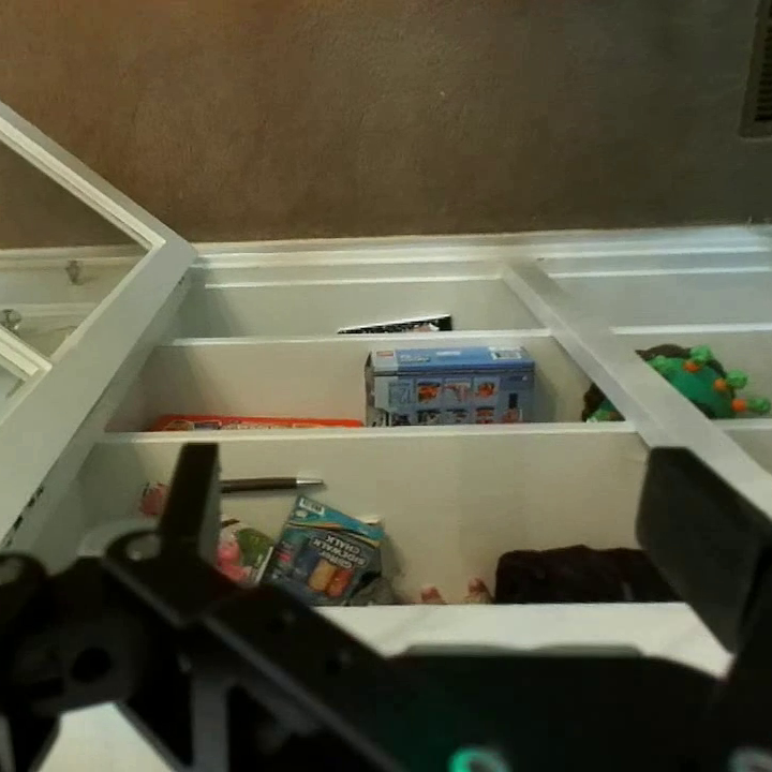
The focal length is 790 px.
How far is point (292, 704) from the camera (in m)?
0.08
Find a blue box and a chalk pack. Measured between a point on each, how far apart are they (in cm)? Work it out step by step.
Blue box: at (451, 386), depth ~ 93.8 cm
Chalk pack: at (326, 552), depth ~ 74.5 cm
Offset across the image ~ 22.6 cm
Depth offset = 93.8 - 74.5 = 19.3 cm
Straight-line distance = sqrt(offset across the image**2 + depth offset**2) = sqrt(22.6**2 + 19.3**2) = 29.7 cm
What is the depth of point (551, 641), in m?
0.38
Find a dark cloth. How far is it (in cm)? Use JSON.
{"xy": [580, 576], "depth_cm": 71.4}
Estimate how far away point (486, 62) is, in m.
1.20
